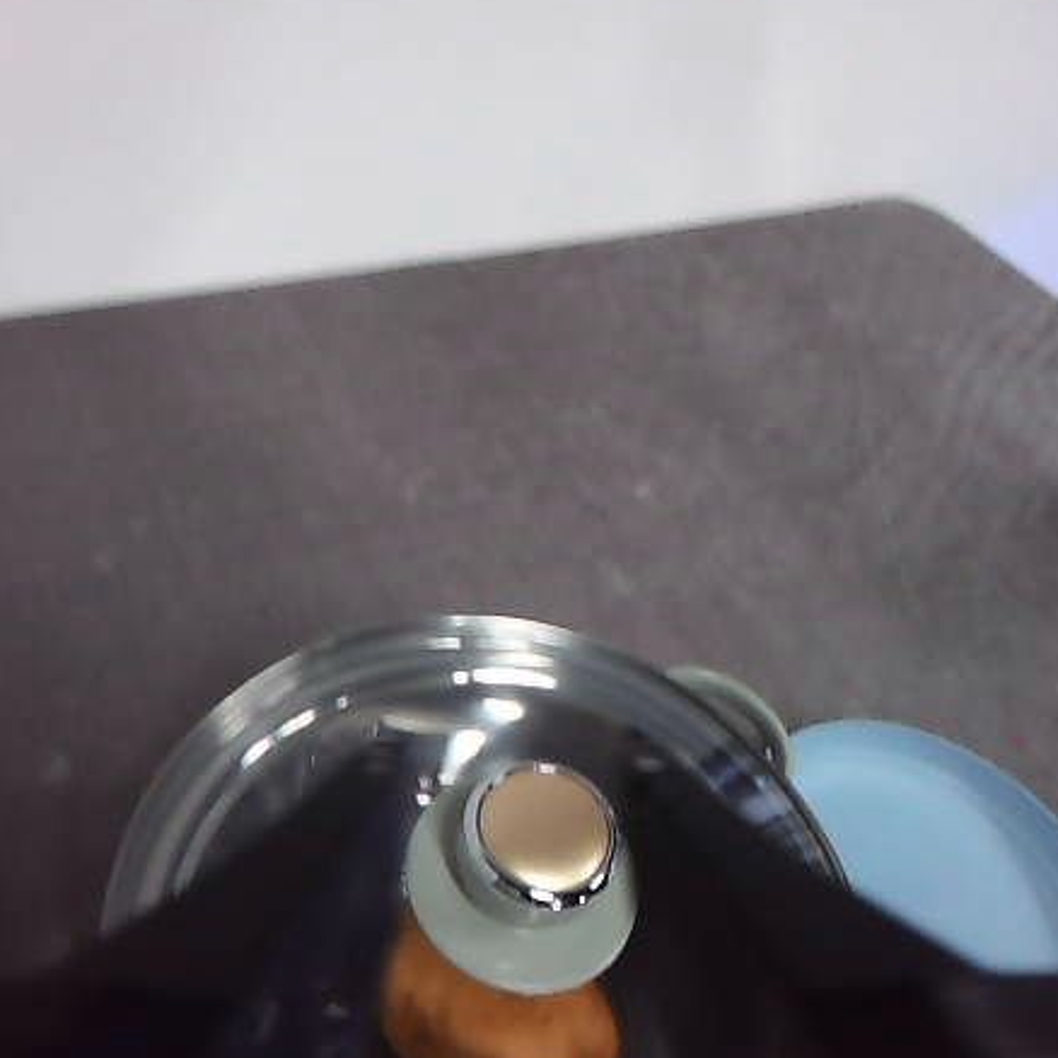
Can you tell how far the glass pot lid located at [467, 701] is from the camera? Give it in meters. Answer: 0.422
